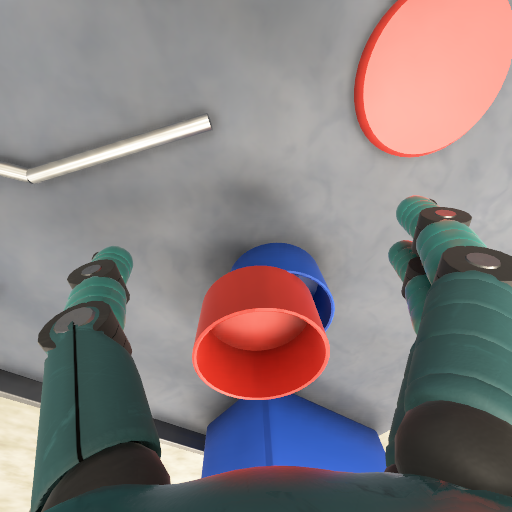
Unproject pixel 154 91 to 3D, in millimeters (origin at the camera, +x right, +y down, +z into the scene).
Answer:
(-74, -119, 184)

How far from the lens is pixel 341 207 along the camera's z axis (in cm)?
23.5

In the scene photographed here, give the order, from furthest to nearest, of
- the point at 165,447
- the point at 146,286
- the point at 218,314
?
the point at 165,447 → the point at 146,286 → the point at 218,314

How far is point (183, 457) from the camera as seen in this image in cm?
215.9

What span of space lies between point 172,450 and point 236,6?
269.9 cm

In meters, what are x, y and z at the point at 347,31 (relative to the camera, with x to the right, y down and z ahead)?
(0.062, -0.152, 0.172)

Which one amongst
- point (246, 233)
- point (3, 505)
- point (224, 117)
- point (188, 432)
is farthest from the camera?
point (3, 505)

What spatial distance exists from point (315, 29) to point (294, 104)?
0.146ft

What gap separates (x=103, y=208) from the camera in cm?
22.5

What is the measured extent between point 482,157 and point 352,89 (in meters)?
0.132

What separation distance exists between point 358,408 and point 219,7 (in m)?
0.508

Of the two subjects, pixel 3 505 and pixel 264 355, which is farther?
pixel 3 505

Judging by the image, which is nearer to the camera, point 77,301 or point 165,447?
point 77,301

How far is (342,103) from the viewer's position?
0.193 metres

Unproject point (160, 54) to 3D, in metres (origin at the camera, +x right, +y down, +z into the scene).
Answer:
(-0.065, -0.138, 0.173)

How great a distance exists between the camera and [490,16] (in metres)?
0.163

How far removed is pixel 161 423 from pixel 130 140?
0.407m

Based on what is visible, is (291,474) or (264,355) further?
(264,355)

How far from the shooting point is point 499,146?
214mm

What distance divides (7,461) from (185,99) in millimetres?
3249

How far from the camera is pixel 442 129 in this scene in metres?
0.196

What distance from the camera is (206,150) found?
0.205 m

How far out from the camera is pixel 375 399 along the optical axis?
396 mm
